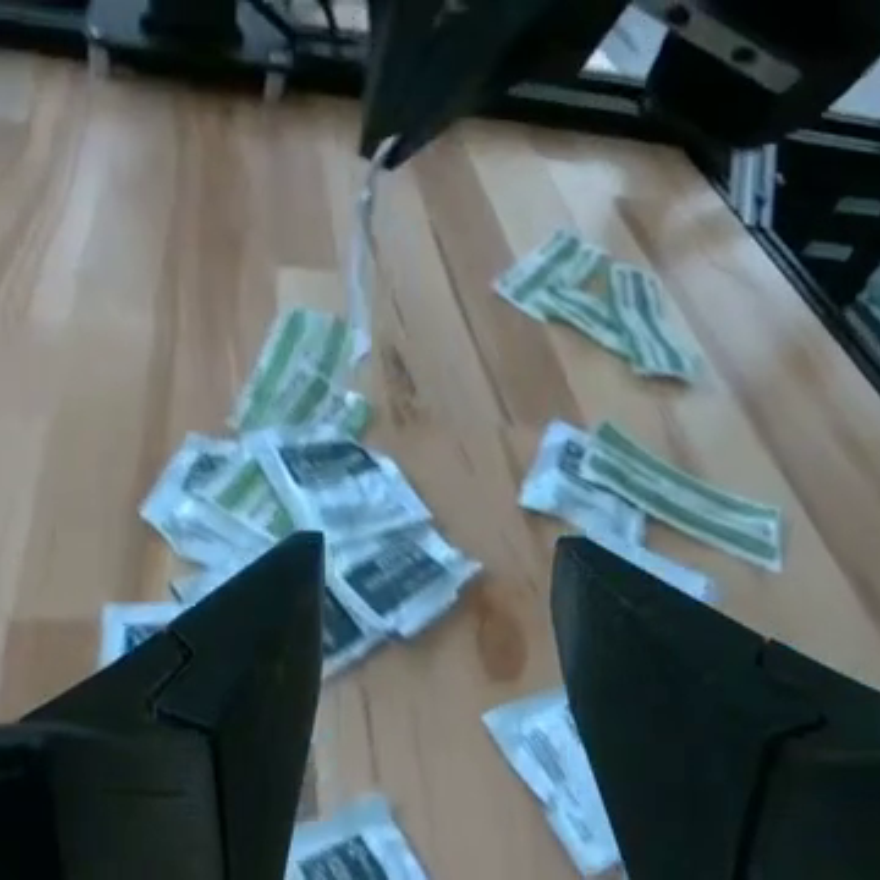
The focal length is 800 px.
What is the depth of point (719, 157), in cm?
56.9
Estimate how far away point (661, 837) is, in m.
0.077
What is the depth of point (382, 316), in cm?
37.4
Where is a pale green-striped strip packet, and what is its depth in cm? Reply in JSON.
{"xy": [722, 517], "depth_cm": 32.4}
